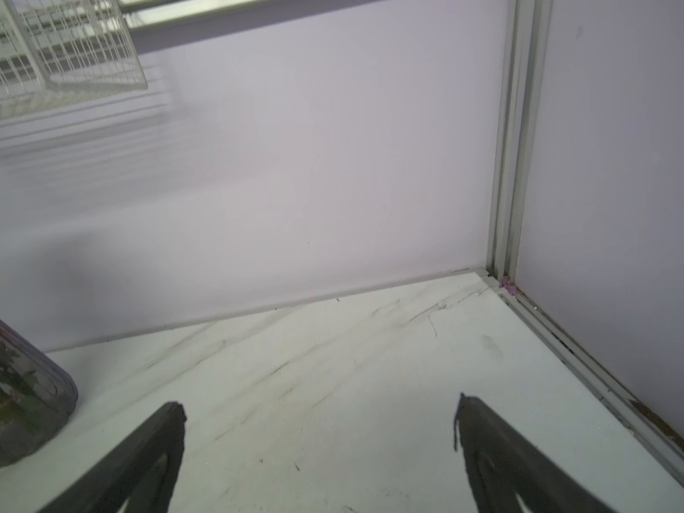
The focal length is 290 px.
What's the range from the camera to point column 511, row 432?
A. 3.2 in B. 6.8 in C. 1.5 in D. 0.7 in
A. 3.2 in
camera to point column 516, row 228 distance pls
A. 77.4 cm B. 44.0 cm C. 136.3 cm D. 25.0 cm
B. 44.0 cm
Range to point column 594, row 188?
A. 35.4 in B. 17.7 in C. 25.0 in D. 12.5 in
D. 12.5 in
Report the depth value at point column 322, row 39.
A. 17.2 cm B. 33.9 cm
B. 33.9 cm
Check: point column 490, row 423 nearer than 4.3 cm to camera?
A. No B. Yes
A. No
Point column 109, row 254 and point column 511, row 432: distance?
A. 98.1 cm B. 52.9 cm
B. 52.9 cm
